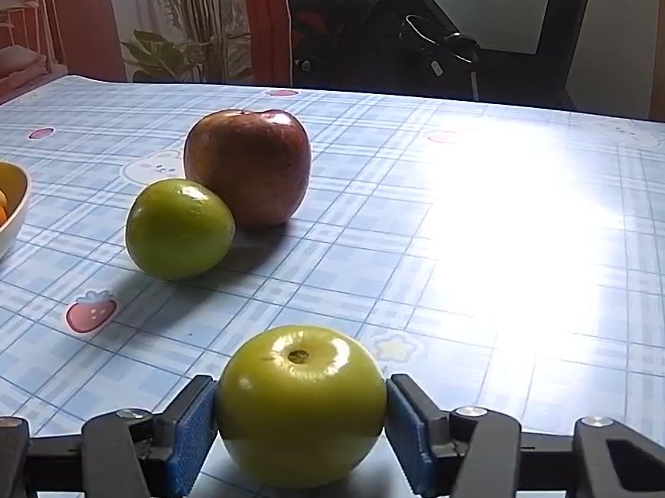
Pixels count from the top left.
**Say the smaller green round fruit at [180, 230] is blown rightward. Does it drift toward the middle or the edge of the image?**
the middle

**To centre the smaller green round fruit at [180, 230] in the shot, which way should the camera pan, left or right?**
left

